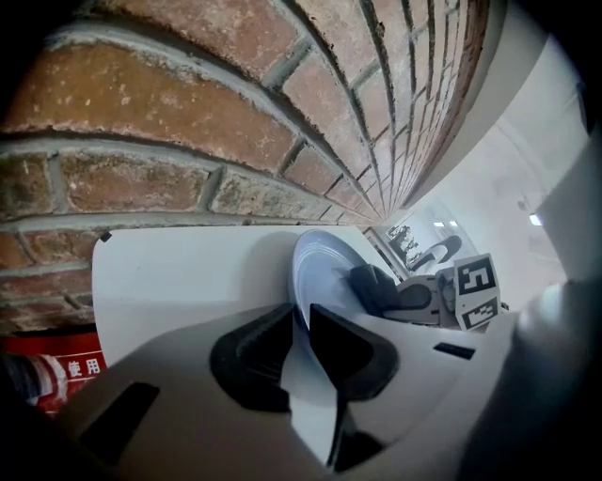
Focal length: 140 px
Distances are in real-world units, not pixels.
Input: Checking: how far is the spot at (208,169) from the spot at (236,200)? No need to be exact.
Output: 0.05 m
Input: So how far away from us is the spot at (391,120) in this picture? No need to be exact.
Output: 0.16 m
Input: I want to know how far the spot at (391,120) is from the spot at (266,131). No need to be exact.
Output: 0.21 m
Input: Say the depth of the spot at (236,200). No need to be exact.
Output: 0.14 m
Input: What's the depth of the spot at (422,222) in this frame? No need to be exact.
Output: 2.67 m
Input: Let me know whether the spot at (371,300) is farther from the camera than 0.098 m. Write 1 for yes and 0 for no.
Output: 1
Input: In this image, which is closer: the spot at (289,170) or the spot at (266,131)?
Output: the spot at (266,131)
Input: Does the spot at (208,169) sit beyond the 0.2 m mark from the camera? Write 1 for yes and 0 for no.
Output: 0
